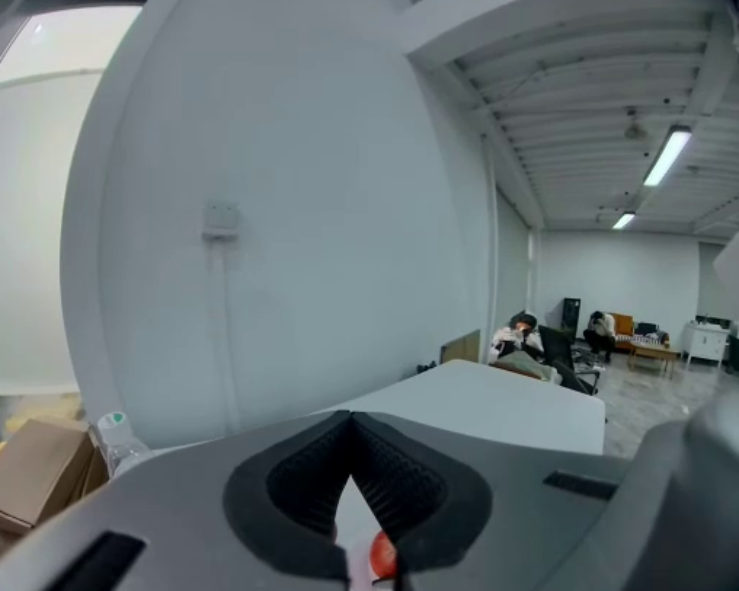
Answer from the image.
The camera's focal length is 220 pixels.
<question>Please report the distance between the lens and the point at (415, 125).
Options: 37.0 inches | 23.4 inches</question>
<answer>37.0 inches</answer>
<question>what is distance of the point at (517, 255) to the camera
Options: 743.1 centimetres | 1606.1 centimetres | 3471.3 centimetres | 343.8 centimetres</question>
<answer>343.8 centimetres</answer>
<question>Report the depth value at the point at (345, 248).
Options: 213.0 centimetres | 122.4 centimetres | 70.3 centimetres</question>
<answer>70.3 centimetres</answer>
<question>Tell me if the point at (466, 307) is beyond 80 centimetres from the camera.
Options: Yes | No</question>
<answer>Yes</answer>
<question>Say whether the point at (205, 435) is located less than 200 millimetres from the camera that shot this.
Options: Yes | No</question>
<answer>No</answer>
